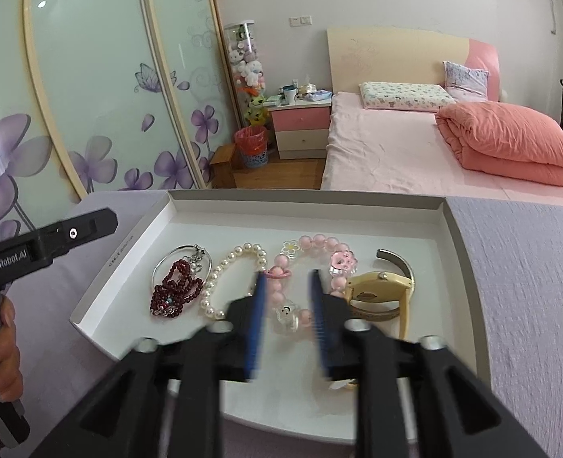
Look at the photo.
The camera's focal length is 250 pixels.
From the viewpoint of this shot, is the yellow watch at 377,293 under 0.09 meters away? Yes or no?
No.
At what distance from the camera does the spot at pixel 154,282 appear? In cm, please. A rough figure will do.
23 centimeters.
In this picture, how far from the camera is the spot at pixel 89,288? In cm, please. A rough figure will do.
19 centimeters.
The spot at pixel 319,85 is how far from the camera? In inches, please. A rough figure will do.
70 inches.
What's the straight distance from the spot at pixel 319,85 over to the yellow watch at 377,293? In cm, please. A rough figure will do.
203 centimeters.
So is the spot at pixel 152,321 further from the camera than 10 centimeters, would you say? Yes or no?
Yes.
